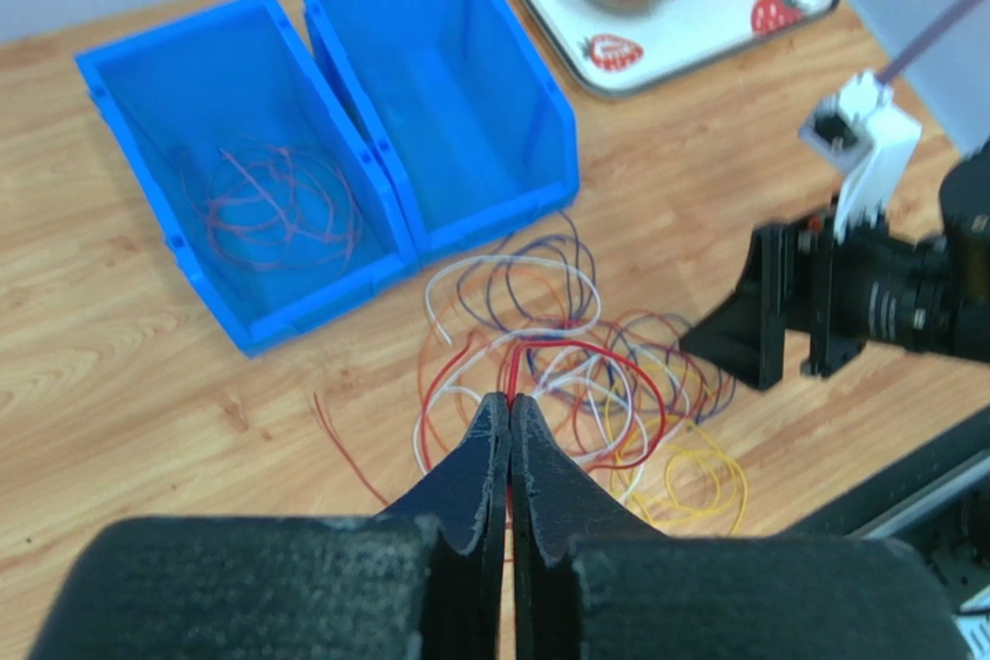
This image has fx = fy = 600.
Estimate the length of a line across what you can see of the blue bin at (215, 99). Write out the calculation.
Actual size ≈ 14.8 cm
Opposite edges: (155, 212), (346, 115)
Size in pixels = √((346 − 155)² + (212 − 115)²) = 214 px
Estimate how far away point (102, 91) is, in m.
0.42
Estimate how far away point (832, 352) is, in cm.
34.1
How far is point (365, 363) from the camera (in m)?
0.50
